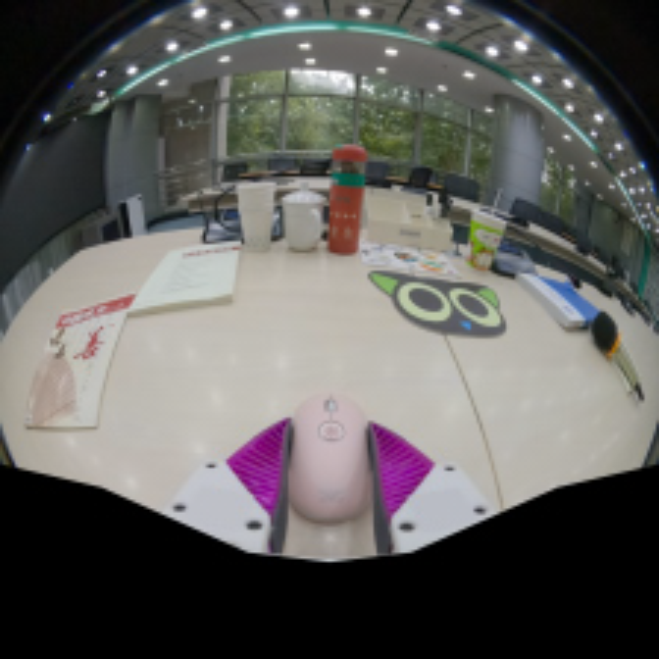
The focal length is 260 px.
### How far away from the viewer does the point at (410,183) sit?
Roughly 2.56 metres

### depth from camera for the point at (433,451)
Roughly 0.18 metres

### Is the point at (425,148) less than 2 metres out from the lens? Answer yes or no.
No

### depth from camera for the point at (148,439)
Roughly 0.17 metres

